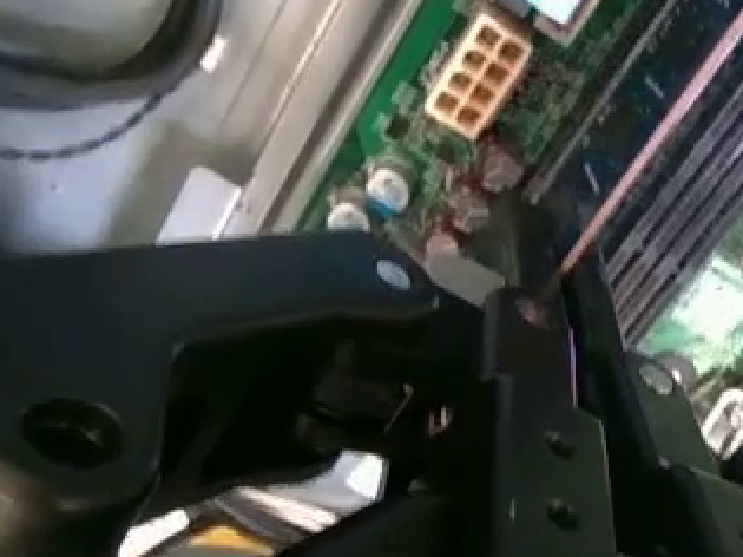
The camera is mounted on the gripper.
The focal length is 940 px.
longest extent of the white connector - 2.0 centimetres.
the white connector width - 1.2 centimetres.
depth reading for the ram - 13.3 centimetres.
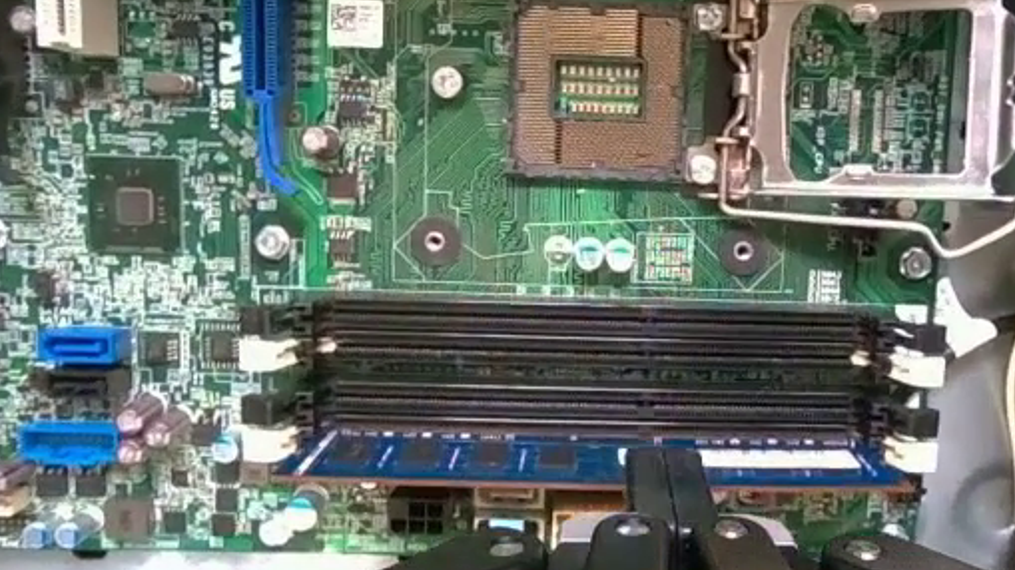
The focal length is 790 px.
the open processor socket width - 3.9 centimetres.
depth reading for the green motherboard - 19.0 centimetres.
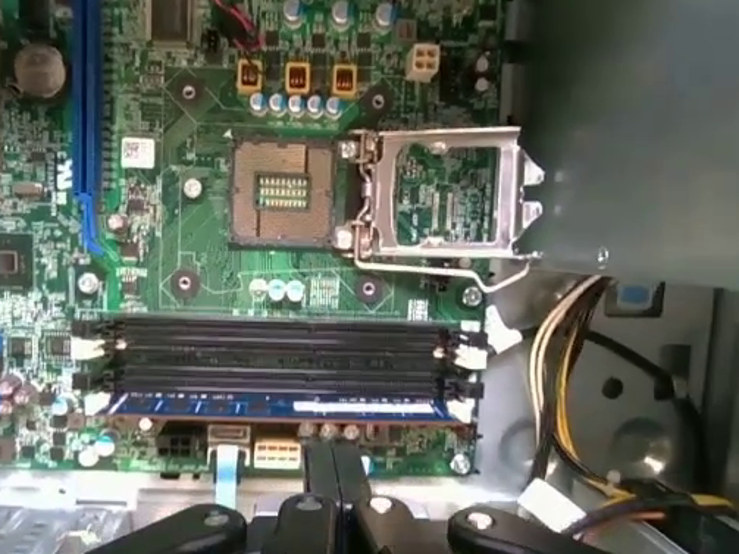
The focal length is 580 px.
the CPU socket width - 3.9 centimetres.
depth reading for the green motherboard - 23.4 centimetres.
